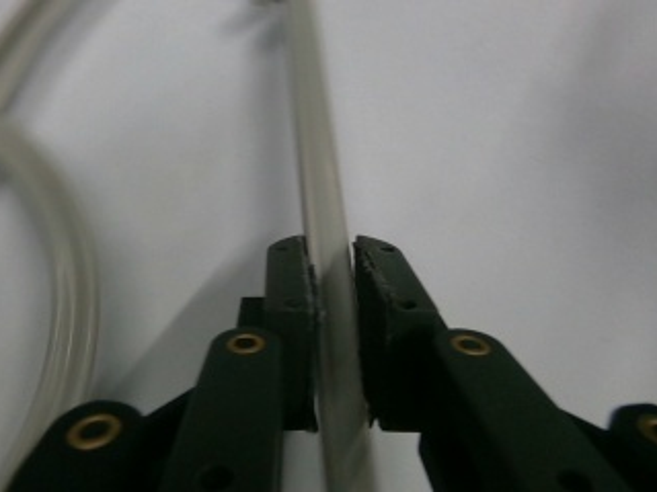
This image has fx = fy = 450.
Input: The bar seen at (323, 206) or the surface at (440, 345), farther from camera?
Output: bar seen at (323, 206)
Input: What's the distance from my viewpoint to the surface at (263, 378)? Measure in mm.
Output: 63
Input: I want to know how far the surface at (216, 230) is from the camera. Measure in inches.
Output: 5.0
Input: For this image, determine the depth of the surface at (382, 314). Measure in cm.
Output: 8.0
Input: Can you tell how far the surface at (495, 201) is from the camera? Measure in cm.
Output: 15.7
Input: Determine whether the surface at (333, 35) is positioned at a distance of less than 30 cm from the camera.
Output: yes
